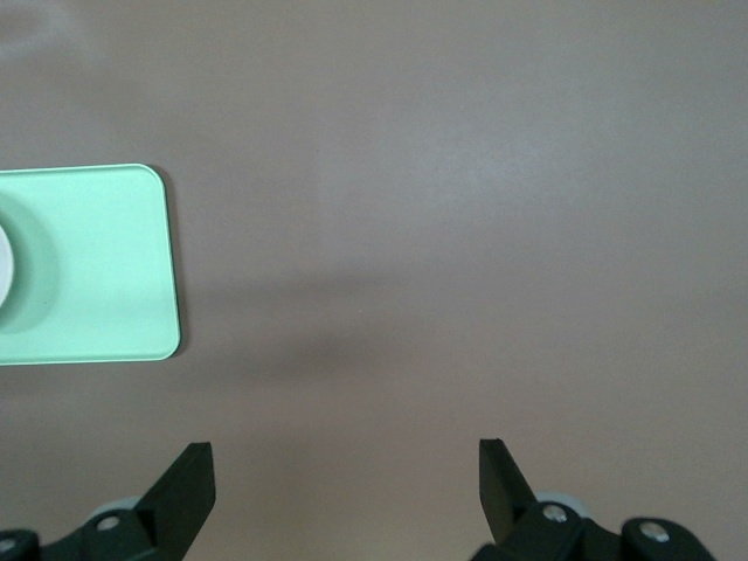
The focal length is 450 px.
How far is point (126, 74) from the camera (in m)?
0.580
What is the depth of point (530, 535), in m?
0.097
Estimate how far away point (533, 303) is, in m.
0.600
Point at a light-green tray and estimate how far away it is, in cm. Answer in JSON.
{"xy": [91, 298], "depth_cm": 62.1}
